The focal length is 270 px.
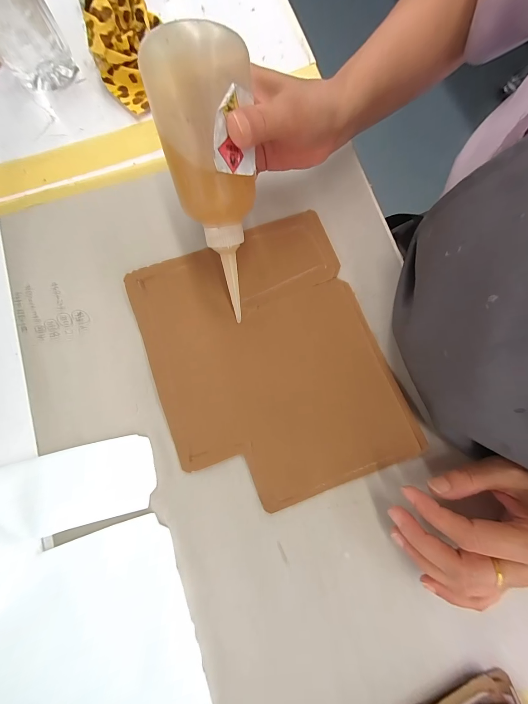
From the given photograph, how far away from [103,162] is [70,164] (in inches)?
1.36

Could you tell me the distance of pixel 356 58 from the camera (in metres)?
0.21

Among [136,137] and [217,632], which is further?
[136,137]

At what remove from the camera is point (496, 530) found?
0.564ft

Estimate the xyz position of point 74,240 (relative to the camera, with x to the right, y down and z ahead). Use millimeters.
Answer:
(-187, -110, 270)

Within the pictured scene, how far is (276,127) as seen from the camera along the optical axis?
17.7cm

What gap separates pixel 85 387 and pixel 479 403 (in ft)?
1.00

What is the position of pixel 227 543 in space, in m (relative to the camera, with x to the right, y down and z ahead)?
(-0.030, 0.156, 0.223)

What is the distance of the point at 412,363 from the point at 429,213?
0.11 metres

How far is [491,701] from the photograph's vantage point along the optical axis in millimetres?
199

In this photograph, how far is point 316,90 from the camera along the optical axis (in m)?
0.20

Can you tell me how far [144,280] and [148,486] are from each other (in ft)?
0.59

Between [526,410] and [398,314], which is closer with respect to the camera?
[526,410]

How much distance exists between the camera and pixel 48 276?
10.35 inches

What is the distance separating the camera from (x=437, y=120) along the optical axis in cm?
35.9

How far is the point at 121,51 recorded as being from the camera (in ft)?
0.91

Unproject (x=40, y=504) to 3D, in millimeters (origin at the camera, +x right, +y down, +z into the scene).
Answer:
(-178, 121, 219)

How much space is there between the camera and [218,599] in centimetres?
21.5

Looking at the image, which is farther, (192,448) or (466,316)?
(192,448)

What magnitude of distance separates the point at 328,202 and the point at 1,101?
37.2cm

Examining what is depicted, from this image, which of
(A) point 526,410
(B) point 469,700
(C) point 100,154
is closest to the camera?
(A) point 526,410

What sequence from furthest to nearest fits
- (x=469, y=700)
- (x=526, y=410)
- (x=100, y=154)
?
(x=100, y=154) > (x=469, y=700) > (x=526, y=410)

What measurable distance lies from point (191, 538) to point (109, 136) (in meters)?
0.40
